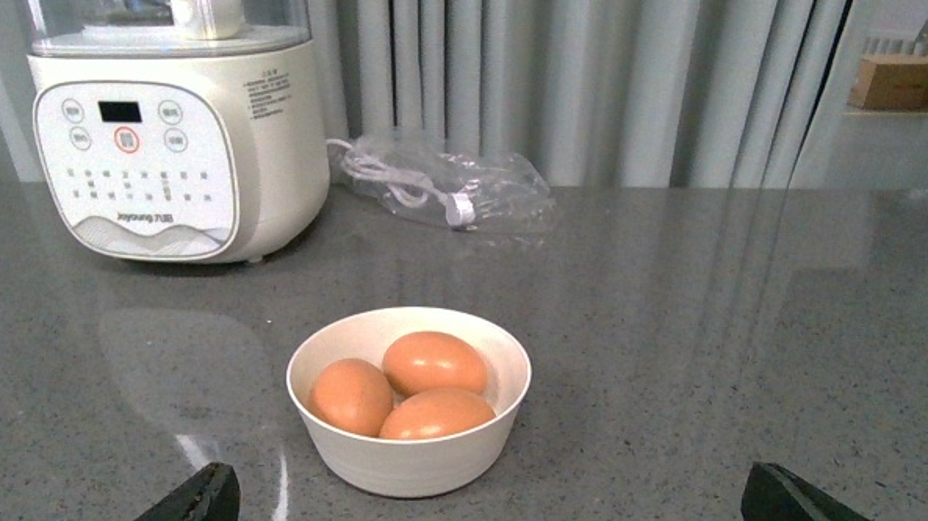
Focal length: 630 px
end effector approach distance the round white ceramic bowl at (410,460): 13cm.
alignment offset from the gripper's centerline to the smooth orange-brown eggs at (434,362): 1cm to the left and 10cm down.
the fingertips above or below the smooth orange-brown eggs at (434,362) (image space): Below.
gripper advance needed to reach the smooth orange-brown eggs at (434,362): 20cm.
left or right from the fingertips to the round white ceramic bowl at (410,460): Left.
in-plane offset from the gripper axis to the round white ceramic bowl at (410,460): 2cm to the left and 11cm down.
